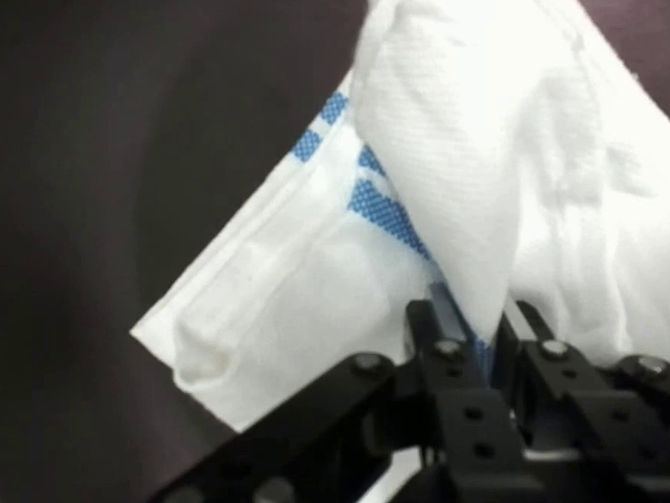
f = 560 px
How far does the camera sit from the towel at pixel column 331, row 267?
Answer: ~16.6 centimetres
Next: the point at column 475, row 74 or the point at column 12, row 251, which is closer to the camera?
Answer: The point at column 475, row 74
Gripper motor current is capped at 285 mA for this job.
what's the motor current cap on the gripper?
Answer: 285 mA
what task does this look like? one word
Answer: folding
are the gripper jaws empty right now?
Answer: No, they have fabric between them.
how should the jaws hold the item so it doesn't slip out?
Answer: firm pinch on the bunched cloth
